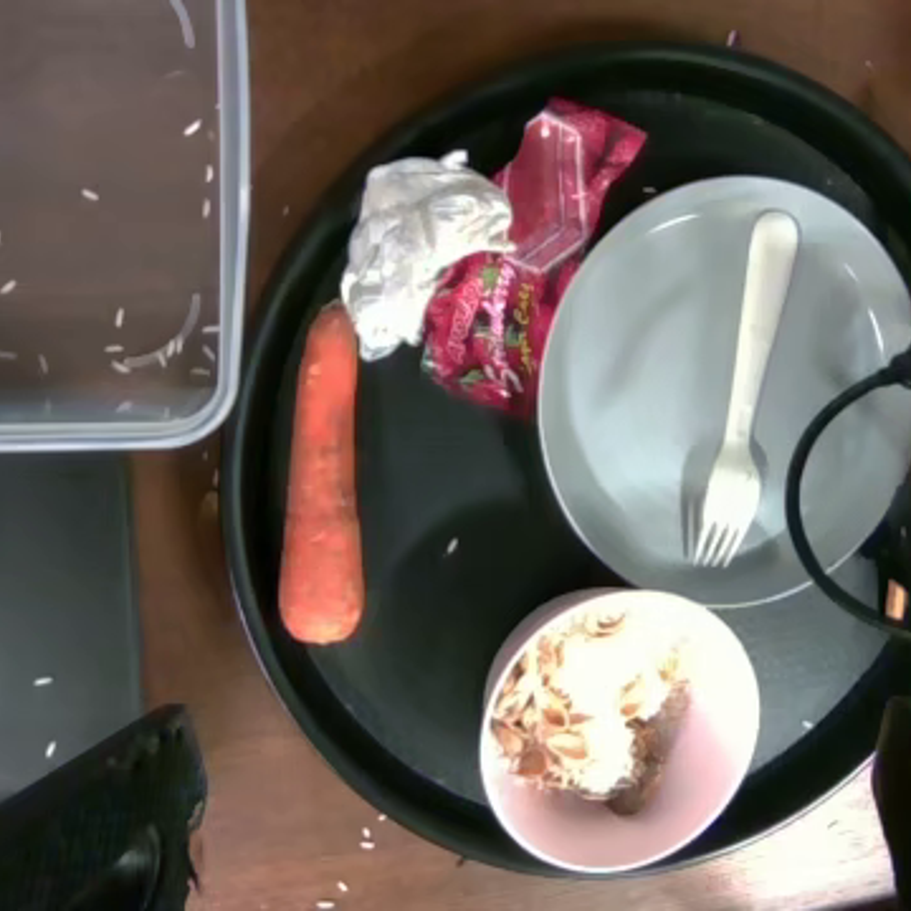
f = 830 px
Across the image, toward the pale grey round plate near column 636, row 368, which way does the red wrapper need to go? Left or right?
right

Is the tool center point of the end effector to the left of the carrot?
nope

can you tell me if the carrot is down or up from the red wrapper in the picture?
down

